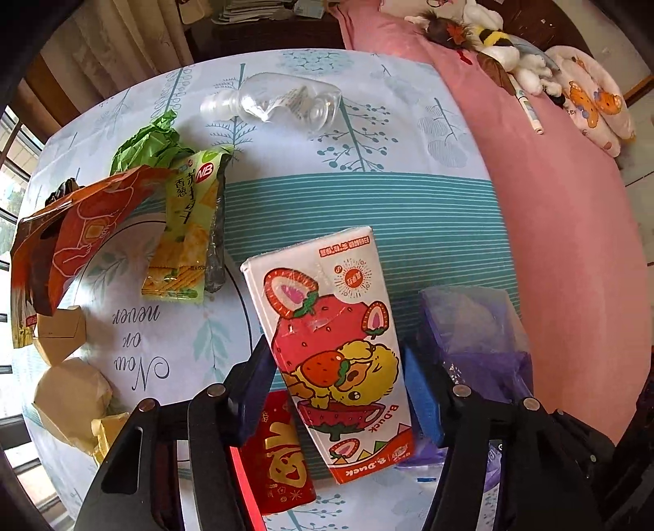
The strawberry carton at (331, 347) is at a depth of 93 mm.
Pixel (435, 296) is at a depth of 137 mm.
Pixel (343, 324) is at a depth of 93 mm.
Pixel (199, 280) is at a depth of 131 mm.
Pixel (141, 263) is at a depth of 147 mm.
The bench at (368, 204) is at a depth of 177 mm.
